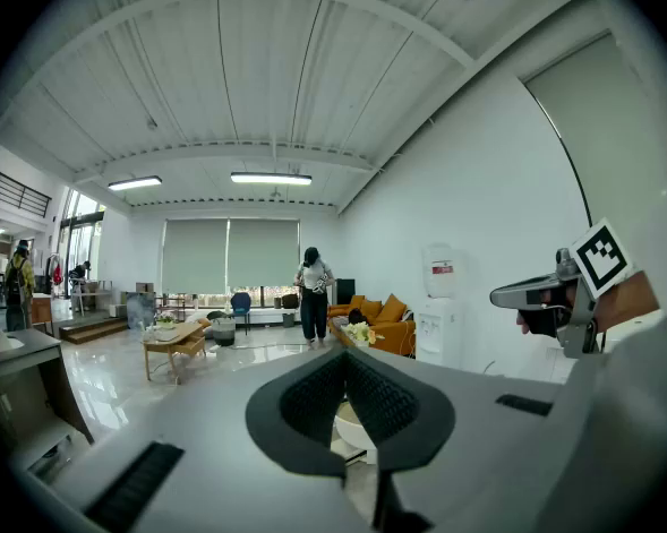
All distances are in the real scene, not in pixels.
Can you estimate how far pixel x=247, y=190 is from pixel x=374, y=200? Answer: 2.55 m
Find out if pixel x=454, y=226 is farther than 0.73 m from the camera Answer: yes
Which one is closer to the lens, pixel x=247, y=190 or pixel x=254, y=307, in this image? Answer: pixel x=247, y=190
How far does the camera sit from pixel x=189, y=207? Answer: 3.22 m
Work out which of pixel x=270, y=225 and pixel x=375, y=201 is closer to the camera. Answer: pixel x=375, y=201
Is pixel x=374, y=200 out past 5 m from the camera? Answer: no
